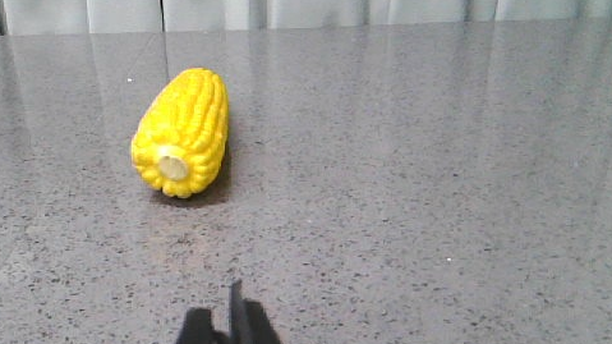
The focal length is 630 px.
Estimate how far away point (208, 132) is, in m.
0.345
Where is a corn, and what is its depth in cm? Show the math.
Pixel: (180, 140)
Edges: (148, 112), (224, 151)
Size in pixels = sqrt((224 - 148)**2 + (151 - 112)**2) = 85 px
Actual size ~ 4.9 cm
Distance = focal length * actual size / size in pixels = 630 * 4.9 / 85 = 36.3 cm
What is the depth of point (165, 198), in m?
0.360
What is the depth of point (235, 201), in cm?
35.3
